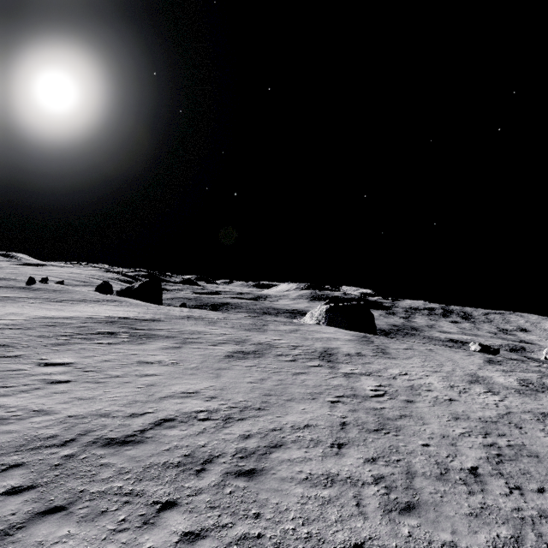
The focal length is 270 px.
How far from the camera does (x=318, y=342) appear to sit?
30734 millimetres

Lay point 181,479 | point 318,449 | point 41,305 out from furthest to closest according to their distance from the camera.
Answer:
point 41,305 → point 318,449 → point 181,479

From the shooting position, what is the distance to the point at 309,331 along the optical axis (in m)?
38.2

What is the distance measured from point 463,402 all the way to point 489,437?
486 centimetres

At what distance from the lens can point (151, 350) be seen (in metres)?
19.8

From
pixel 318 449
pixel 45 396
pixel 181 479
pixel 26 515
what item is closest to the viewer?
pixel 26 515

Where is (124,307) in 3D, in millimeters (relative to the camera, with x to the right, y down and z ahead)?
(-22903, 5184, 42000)

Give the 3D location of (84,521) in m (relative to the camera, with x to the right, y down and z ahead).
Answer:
(-3.79, 4.93, 5.47)

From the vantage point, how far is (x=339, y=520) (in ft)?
20.4

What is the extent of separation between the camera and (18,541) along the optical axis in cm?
491

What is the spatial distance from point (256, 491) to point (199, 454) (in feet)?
7.16

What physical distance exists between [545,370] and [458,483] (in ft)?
96.6

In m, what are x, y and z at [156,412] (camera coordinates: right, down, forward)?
(-4.50, 5.29, 10.48)

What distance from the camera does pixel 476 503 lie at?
7.29 m

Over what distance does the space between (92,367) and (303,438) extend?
1205cm

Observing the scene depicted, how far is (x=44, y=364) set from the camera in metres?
14.6

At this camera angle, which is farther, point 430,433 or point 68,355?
point 68,355

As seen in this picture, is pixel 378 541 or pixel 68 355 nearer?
pixel 378 541

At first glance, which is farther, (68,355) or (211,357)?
(211,357)

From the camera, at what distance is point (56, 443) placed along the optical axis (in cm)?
785

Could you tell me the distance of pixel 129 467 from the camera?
23.6ft

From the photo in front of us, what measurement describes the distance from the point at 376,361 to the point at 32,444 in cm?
2329

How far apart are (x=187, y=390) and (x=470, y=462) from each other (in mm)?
11447
